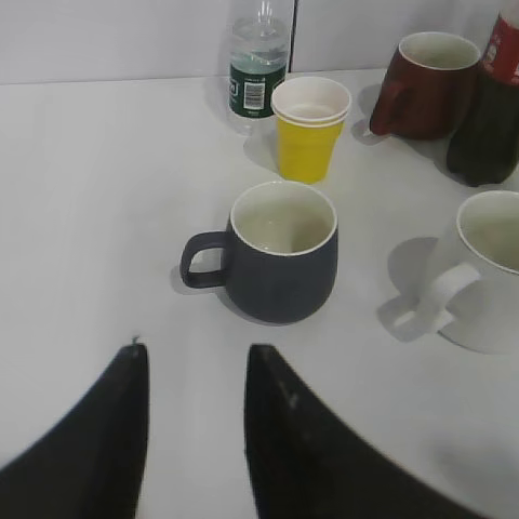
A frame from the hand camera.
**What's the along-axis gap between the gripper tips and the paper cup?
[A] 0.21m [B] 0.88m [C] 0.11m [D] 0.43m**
D

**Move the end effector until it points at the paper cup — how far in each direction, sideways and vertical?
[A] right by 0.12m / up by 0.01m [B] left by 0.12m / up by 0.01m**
A

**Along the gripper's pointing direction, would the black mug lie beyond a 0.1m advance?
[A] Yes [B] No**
A

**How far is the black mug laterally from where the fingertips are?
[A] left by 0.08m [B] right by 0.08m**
B

